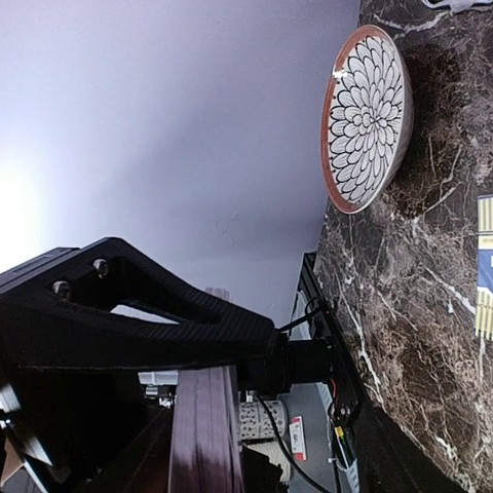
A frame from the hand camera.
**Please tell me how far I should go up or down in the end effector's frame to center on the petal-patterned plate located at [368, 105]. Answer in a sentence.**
Aligning the fingers with the petal-patterned plate, as seen in the wrist camera, takes a vertical move of 3 in up.

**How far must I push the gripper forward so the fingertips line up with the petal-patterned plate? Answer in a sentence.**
Along the tool axis, the petal-patterned plate sits beyond the tool tip by 14 in.

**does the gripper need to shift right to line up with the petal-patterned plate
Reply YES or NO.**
YES

